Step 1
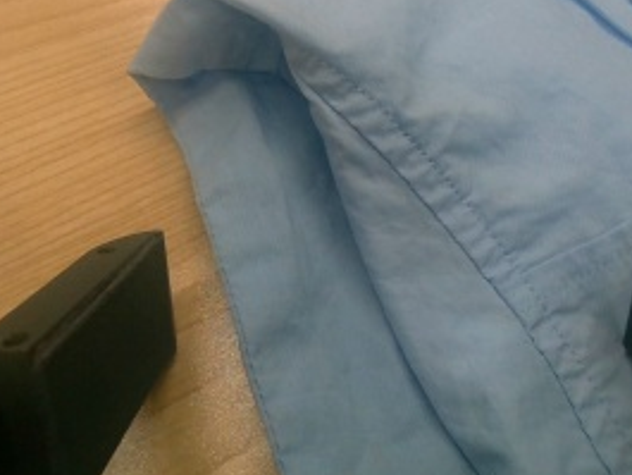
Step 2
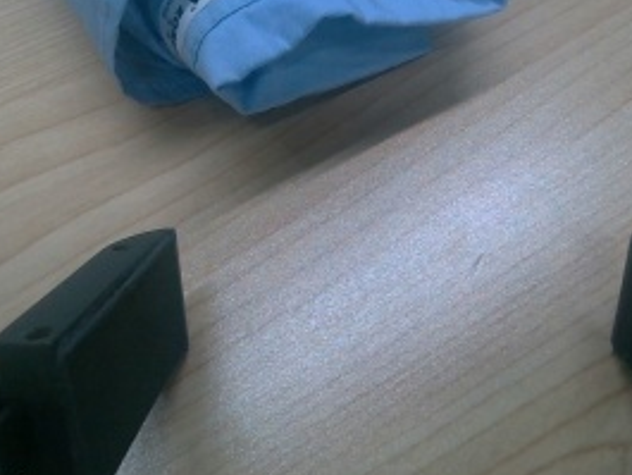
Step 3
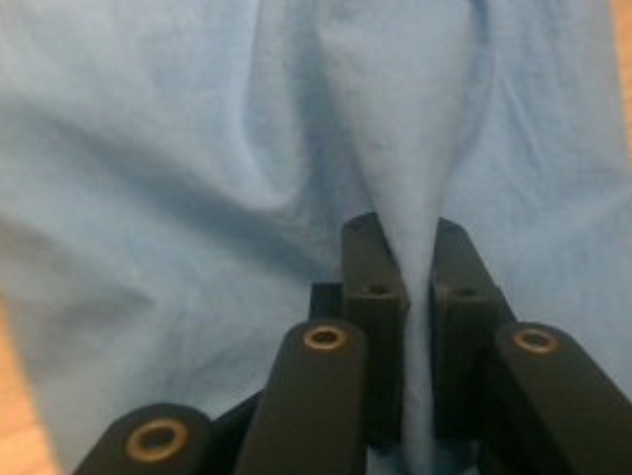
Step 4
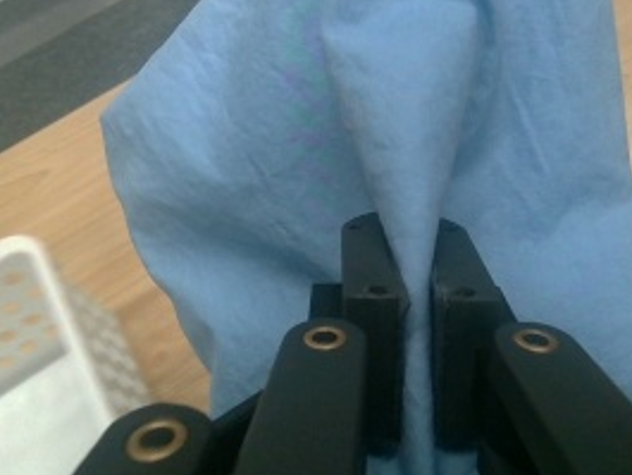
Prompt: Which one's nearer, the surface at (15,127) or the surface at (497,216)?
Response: The surface at (497,216).

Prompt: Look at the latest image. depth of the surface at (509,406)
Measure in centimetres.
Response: Approximately 6.6 cm.

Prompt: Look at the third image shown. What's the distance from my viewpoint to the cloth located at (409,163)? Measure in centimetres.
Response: Approximately 10.2 cm.

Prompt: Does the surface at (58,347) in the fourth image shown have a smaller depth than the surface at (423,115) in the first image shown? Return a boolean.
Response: False

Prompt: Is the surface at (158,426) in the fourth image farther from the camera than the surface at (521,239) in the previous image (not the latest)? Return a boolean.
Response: False

